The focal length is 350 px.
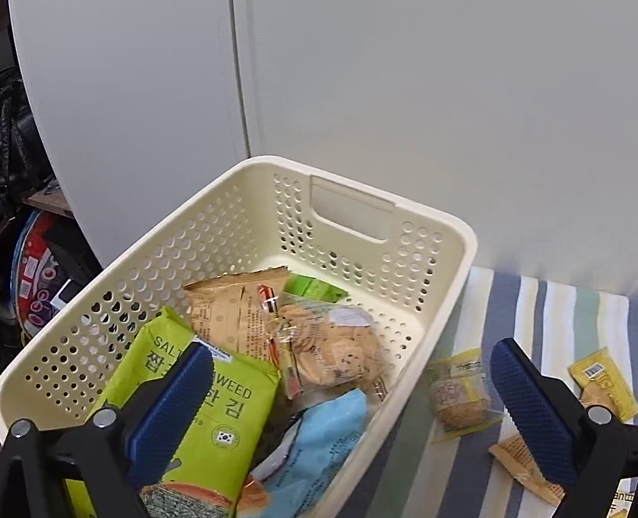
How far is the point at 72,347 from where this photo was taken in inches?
7.43

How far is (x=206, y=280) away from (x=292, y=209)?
94 millimetres

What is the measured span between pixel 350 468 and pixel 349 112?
24.8cm

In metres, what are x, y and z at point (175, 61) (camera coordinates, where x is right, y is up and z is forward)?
(-0.143, 0.187, 0.276)

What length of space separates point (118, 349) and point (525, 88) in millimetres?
350

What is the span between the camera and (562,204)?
0.243 metres

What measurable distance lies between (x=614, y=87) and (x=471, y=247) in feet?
0.563

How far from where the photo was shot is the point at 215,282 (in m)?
0.252

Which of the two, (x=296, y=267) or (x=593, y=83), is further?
(x=296, y=267)

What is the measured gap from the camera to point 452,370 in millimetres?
237

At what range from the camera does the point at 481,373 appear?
0.742 feet

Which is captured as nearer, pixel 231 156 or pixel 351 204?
pixel 351 204

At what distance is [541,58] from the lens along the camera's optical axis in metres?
0.175

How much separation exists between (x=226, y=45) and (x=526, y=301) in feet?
1.173

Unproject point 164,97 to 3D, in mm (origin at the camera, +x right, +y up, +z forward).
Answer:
(-166, 166, 310)

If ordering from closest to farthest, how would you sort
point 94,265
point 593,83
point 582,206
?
point 593,83 < point 582,206 < point 94,265

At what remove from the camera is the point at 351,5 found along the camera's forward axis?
20.0 cm

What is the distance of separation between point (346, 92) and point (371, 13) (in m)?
0.069

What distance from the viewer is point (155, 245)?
0.743 ft

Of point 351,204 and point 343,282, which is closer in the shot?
point 351,204

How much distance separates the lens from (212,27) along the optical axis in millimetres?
242

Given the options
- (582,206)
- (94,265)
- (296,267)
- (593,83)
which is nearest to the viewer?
(593,83)

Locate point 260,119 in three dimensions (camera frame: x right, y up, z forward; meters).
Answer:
(-0.055, 0.126, 0.296)
